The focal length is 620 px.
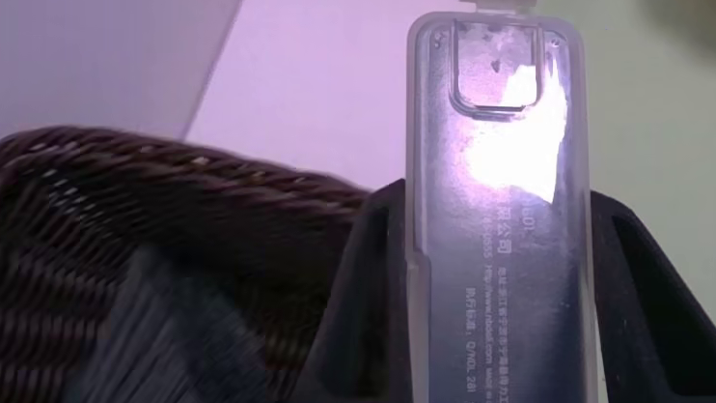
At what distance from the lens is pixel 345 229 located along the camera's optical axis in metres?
0.23

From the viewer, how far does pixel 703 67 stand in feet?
0.97

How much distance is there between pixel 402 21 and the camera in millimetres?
359

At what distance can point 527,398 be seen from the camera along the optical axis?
0.340 feet

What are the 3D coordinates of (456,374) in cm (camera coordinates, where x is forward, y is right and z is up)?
(10.5, 1.7, -3.0)

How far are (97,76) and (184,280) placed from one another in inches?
4.17

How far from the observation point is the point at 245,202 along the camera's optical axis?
0.785 feet

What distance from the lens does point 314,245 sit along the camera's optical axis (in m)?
0.26

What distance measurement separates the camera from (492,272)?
10.8 centimetres

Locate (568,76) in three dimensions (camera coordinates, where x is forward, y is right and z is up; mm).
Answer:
(115, 40, 24)

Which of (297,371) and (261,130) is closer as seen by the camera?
(297,371)

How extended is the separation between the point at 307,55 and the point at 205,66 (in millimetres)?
59

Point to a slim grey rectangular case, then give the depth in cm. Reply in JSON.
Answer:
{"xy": [500, 281], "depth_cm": 10.8}

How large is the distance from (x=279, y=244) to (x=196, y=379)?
0.202ft

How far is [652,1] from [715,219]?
0.12 m

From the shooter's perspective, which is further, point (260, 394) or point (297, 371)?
point (297, 371)

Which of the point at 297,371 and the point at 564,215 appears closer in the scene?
the point at 564,215

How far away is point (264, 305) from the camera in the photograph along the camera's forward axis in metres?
0.32
